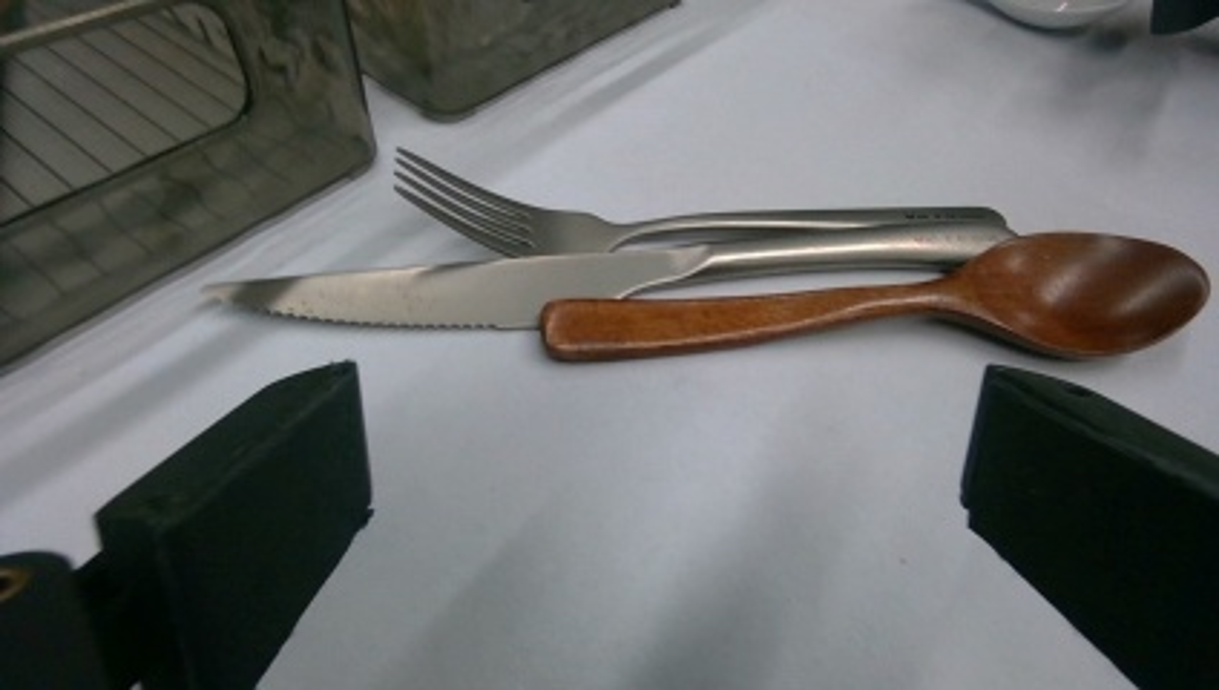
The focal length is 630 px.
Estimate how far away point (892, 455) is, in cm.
15.0
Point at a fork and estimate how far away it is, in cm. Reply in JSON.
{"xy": [518, 228], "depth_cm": 17.8}
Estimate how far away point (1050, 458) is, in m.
0.071
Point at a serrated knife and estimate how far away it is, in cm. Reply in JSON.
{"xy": [458, 294], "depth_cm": 16.2}
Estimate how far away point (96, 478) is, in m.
0.128
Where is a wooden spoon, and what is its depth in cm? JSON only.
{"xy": [1076, 294], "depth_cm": 17.0}
